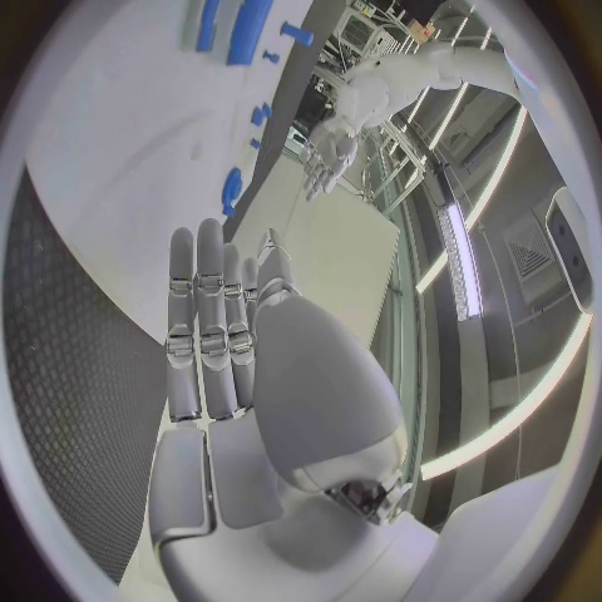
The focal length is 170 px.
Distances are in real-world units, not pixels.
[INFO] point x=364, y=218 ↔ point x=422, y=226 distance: 188 cm
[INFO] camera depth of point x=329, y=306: 123 cm
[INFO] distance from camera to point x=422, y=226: 219 cm
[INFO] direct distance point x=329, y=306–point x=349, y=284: 21 cm
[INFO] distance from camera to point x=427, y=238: 208 cm
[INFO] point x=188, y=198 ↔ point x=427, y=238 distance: 298 cm
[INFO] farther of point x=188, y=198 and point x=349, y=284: Point x=349, y=284
